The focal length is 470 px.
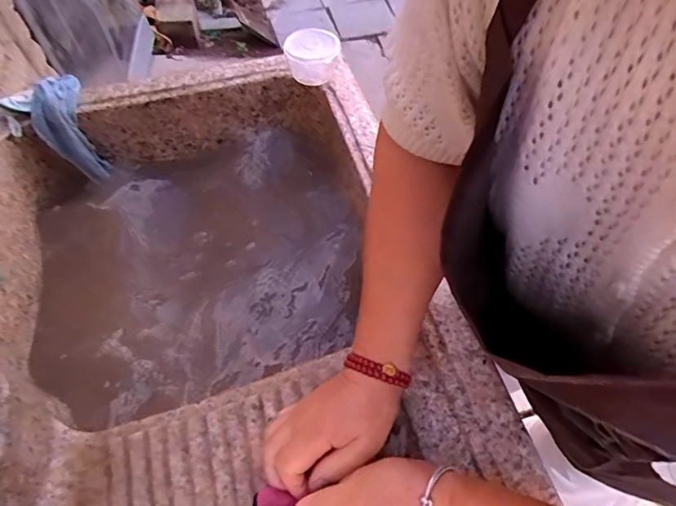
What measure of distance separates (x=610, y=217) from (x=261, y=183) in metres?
0.563

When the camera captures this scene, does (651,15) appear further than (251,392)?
No

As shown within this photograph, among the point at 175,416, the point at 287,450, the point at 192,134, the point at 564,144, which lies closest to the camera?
the point at 564,144

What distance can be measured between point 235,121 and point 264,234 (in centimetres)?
18.7

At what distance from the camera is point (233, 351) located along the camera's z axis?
579mm

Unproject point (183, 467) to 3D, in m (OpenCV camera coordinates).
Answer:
(-0.151, 0.209, 0.456)

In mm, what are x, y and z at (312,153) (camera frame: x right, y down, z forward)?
(-41, -158, 738)

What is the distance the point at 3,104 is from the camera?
2.045ft

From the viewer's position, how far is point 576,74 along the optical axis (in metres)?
0.178

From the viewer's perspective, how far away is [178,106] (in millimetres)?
676

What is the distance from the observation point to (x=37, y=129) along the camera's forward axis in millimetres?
639

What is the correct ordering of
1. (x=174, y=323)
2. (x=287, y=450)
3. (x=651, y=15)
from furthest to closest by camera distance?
1. (x=174, y=323)
2. (x=287, y=450)
3. (x=651, y=15)

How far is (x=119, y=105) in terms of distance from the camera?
2.145ft

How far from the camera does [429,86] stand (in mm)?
300

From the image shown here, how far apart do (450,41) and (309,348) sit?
428 mm

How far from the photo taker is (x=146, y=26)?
5.870ft

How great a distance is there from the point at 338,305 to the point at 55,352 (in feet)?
1.175

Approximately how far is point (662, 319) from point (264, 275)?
1.603 ft

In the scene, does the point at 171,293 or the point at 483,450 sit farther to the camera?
the point at 171,293

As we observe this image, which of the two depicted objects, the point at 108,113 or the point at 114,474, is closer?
the point at 114,474

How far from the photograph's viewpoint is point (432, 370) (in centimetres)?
44.8

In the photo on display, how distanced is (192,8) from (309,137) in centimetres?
154.6

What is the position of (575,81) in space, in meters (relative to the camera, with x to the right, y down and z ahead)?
(0.091, -0.066, 0.180)
